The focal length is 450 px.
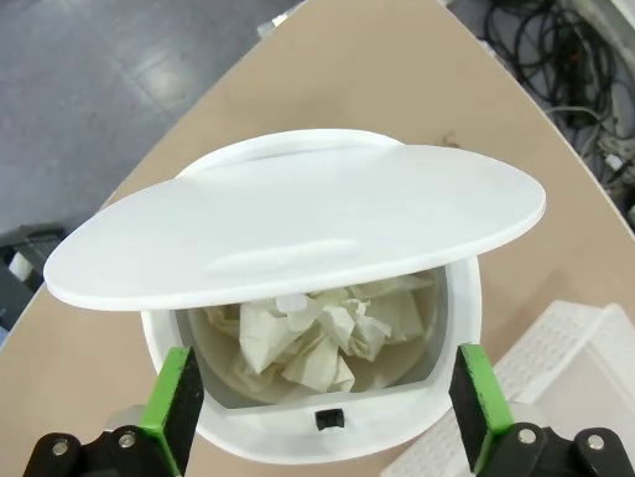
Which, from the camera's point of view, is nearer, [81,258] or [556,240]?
[81,258]

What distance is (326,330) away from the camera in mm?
194

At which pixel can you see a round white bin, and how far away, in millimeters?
(337,433), 175 millimeters

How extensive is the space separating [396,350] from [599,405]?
0.257 m

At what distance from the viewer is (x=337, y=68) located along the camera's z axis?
290 mm

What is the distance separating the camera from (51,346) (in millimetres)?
302

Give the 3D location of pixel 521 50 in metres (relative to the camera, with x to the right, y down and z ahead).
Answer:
(0.599, -0.554, 1.150)

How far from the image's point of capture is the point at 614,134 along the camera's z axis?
115.7 cm

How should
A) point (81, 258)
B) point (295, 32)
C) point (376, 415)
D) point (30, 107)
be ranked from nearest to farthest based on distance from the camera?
point (81, 258)
point (376, 415)
point (295, 32)
point (30, 107)

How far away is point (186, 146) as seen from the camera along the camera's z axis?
29.2cm

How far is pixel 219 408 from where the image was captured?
0.580 feet

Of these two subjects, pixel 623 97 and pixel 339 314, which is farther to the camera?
pixel 623 97

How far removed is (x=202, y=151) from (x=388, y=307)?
16.9 cm

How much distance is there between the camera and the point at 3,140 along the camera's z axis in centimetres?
113.3

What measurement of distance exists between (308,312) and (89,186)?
116.8 centimetres

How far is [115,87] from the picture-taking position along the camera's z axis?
1137mm

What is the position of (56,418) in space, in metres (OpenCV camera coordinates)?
(-0.216, 0.148, 0.307)

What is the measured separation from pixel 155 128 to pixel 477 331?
3.800 ft
